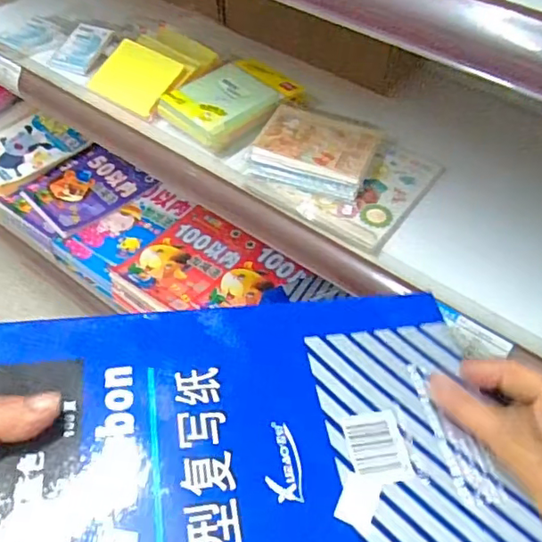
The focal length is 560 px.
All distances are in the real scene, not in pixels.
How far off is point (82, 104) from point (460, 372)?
55.6cm

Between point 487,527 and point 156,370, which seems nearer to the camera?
point 487,527

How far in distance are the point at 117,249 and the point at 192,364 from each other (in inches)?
23.09

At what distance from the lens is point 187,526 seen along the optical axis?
0.251 metres

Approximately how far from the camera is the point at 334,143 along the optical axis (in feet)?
1.884

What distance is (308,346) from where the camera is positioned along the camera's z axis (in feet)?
1.046

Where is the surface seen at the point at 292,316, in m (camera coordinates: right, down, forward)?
(0.013, 0.026, 0.330)

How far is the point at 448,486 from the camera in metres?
0.271

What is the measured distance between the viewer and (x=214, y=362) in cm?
30.5

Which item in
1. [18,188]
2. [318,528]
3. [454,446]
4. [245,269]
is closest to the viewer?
[318,528]

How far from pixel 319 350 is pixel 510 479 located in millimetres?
114

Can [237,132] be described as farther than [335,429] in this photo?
Yes

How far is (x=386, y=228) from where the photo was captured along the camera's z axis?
53.2cm

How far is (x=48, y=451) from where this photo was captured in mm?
265

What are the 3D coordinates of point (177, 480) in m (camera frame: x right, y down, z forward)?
(-0.044, 0.098, 0.263)

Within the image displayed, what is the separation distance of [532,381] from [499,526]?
0.072m

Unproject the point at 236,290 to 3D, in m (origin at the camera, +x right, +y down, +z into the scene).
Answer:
(-0.047, 0.026, 0.770)

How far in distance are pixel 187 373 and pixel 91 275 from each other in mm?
606

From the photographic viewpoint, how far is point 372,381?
30.8 centimetres

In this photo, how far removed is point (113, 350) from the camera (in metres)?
0.302

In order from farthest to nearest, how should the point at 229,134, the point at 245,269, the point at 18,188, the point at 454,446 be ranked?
the point at 18,188 > the point at 245,269 > the point at 229,134 > the point at 454,446

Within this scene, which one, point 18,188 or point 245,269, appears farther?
point 18,188

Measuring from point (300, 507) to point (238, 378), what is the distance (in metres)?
0.073
